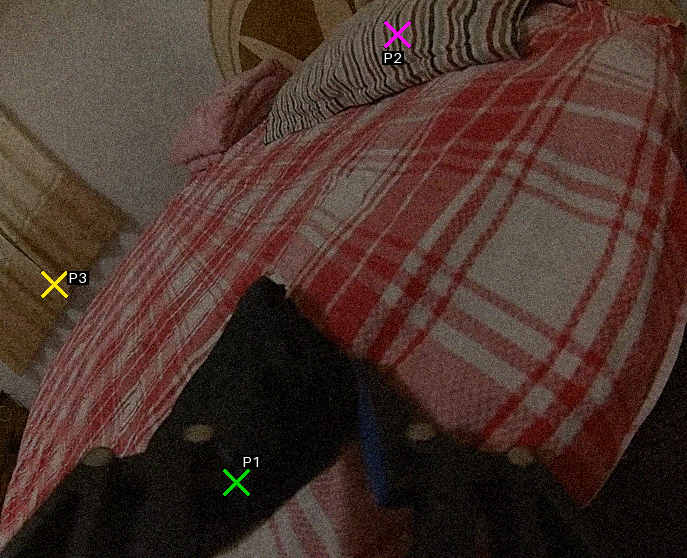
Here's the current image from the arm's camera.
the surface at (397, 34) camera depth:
13.2 inches
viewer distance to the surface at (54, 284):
65.8 inches
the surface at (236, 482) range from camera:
2.6 inches
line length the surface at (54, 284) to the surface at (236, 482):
97.6 inches
